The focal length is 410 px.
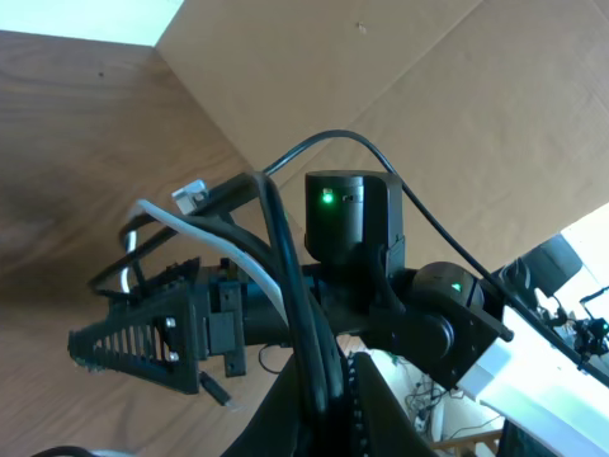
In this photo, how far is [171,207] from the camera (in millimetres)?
671

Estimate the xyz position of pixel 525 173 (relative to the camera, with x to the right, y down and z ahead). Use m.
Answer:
(0.400, -0.100, 0.717)

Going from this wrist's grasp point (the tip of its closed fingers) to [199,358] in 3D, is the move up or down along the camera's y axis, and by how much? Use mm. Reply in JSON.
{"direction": "down", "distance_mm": 44}

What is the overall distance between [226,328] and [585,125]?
69.8cm

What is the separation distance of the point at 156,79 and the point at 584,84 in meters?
0.790

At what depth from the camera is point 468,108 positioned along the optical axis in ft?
2.352

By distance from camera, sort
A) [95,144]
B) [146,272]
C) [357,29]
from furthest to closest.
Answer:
[357,29], [95,144], [146,272]

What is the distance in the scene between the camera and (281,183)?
913 millimetres

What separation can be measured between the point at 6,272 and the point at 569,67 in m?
0.827

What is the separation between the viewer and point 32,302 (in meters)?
0.446

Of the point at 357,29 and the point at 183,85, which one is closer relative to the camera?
the point at 357,29

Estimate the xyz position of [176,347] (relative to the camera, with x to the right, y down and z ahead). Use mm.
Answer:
(-75, 70, 249)

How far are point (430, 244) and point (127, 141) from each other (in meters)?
0.580

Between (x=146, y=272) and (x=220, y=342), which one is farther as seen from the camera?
(x=146, y=272)

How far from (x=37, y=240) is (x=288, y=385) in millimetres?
511

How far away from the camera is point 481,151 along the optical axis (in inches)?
28.83

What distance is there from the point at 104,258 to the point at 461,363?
44.9 cm

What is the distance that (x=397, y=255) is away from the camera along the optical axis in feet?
0.990

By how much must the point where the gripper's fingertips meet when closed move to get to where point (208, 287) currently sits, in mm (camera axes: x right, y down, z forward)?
(-64, 2, 162)

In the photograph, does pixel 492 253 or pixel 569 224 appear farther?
pixel 492 253

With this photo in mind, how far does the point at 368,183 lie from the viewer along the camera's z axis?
280mm

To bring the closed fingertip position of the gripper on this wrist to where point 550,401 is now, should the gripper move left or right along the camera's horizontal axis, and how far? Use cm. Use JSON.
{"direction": "right", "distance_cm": 15.1}

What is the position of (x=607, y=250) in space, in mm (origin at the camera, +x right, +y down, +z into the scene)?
(1901, 140, 2449)

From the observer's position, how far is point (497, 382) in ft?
0.846

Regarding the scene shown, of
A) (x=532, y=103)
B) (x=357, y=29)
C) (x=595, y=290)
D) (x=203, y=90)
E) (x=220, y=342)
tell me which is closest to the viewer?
(x=220, y=342)

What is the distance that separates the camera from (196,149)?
81.2cm

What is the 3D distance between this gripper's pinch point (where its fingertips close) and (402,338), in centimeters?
18.7
